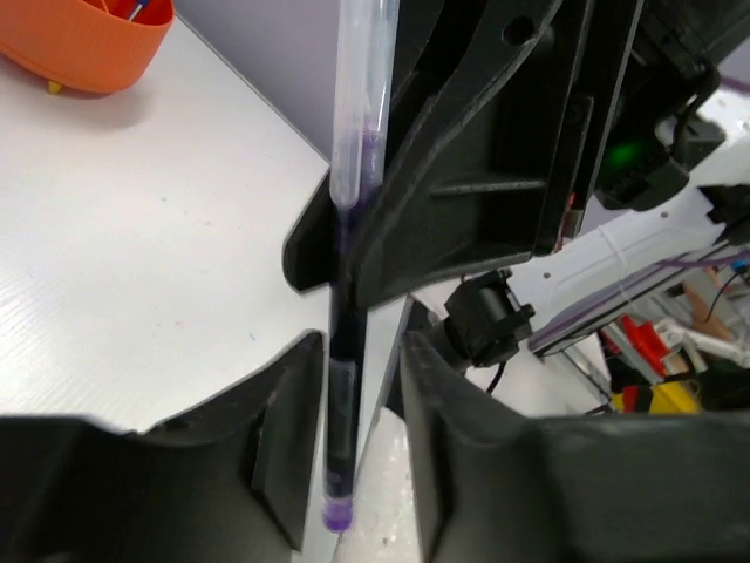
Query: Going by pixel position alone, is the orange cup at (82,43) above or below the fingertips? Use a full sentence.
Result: The orange cup at (82,43) appears above the fingertips in the image.
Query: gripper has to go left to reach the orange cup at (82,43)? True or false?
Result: True.
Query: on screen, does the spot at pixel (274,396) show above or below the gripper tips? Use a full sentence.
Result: The spot at pixel (274,396) appears below the gripper tips in the 2D image.
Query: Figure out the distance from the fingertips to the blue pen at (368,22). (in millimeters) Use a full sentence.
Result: From the fingertips, the distance to the blue pen at (368,22) comes to 91 mm.
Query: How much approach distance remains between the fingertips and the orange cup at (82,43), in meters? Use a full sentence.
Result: The gripper's remaining advance to be level with the orange cup at (82,43) is 0.303 m.
